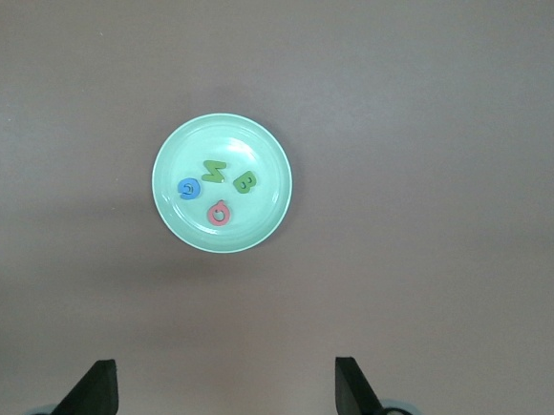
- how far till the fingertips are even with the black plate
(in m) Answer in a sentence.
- This image doesn't seem to have a black plate in it.
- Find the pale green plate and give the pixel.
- column 258, row 224
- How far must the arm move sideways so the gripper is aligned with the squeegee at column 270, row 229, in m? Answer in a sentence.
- The camera can't see the squeegee from here.
